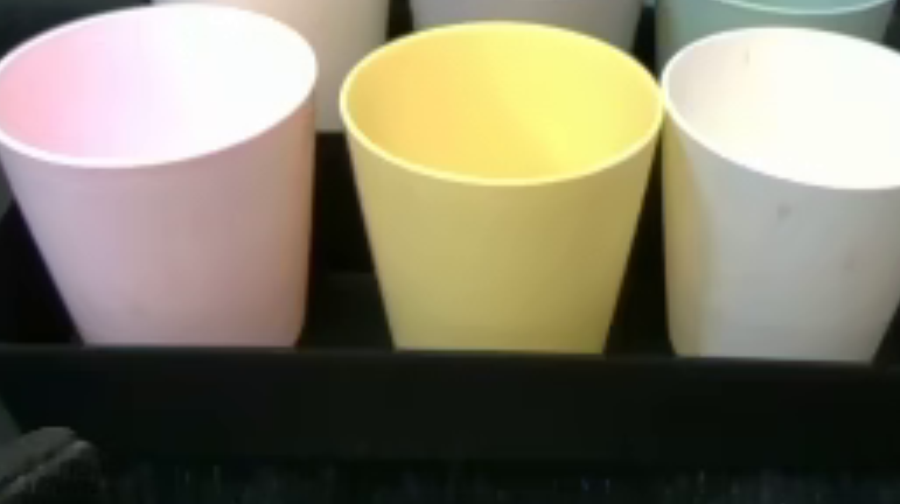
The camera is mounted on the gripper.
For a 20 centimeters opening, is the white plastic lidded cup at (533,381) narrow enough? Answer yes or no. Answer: The camera can't see the white plastic lidded cup from here.
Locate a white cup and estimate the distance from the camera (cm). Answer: (810,190), 24.5 centimeters
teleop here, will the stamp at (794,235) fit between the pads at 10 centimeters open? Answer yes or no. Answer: I can't answer that: there isn't a stamp in the photo.
